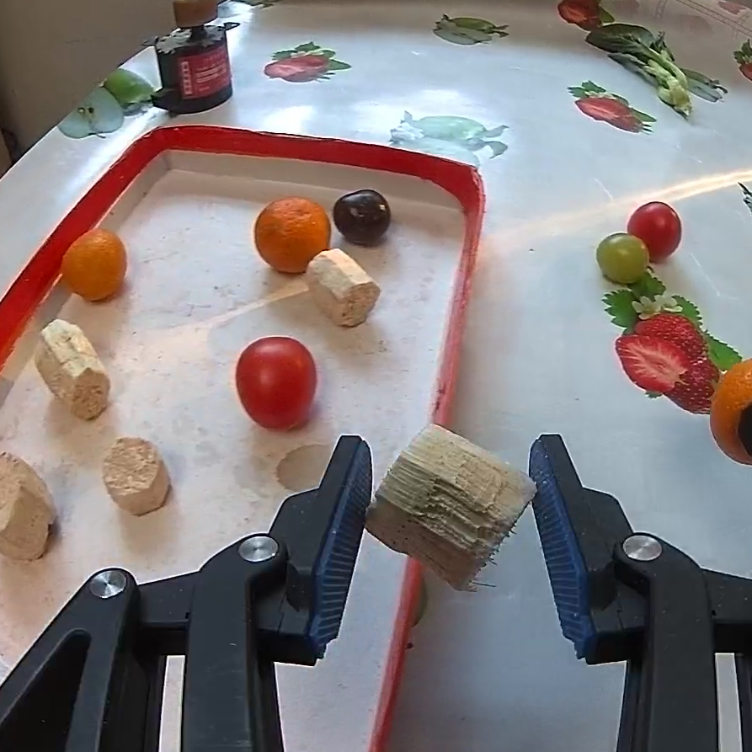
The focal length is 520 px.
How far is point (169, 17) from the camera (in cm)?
120.6
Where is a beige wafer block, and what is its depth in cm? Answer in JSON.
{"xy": [445, 505], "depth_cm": 10.3}
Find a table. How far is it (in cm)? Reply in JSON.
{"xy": [559, 152], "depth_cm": 34.8}
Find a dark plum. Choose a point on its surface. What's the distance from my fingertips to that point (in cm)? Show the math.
Where the fingertips would meet: at (447, 451), depth ≈ 13.1 cm
Dark plum: at (363, 216), depth ≈ 24.7 cm
Forward = object depth - fingertip depth = 24.7 - 13.1 = 11.6 cm
Right of the fingertips ≈ -4.1 cm
Down from the fingertips ≈ -8.3 cm
Distance = sqrt(forward^2 + right^2 + down^2) = sqrt(11.6^2 + (-4.1)^2 + (-8.3)^2) = 14.8 cm
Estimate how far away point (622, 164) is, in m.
0.35
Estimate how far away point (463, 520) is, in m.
0.10
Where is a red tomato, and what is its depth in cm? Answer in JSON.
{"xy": [653, 229], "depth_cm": 26.7}
